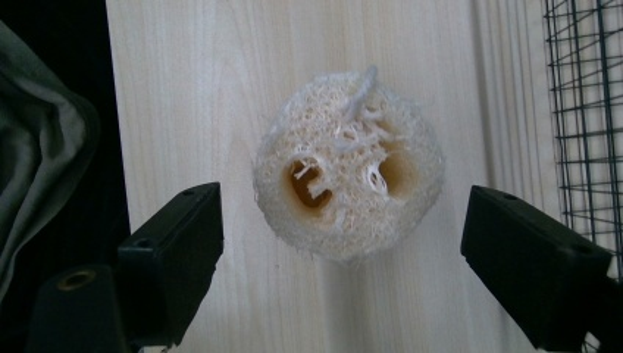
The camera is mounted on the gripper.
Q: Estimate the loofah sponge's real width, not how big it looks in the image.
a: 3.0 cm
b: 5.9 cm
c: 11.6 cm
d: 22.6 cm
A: b
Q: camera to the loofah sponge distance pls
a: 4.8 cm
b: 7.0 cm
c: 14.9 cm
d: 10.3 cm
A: d
